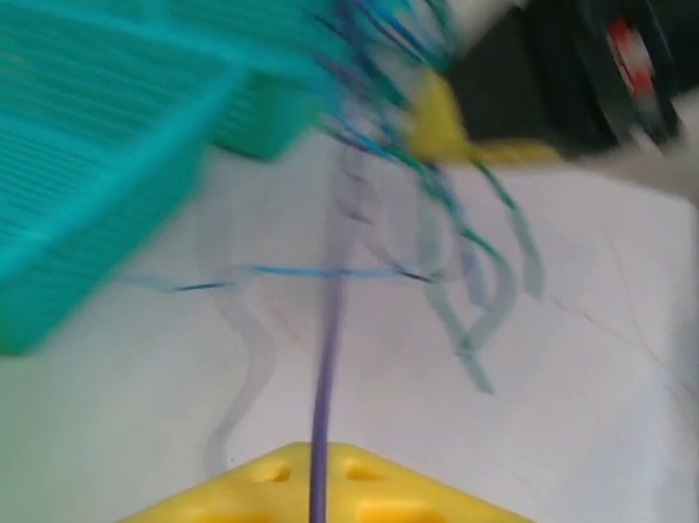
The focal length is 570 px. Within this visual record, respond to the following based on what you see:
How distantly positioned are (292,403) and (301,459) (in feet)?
0.805

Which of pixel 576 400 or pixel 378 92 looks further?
pixel 576 400

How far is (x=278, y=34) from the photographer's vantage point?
0.642 meters

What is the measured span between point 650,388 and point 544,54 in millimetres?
244

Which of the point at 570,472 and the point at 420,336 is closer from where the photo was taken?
the point at 570,472

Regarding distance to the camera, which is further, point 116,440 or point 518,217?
point 518,217

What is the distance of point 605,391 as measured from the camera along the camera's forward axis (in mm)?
356

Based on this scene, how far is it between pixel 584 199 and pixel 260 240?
0.936 ft

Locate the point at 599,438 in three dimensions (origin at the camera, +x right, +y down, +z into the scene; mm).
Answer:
(141, 100, 331)

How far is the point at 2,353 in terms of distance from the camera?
31.9cm

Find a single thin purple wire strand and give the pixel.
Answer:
(332,307)

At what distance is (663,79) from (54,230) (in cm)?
24.7

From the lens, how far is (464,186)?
50.3 cm

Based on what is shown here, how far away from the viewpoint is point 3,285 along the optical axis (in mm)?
243

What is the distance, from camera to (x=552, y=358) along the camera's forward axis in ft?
1.217

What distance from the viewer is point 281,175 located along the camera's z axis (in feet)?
1.588

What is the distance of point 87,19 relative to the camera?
420 mm

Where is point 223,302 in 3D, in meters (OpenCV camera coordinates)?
(-0.083, 0.027, 0.371)
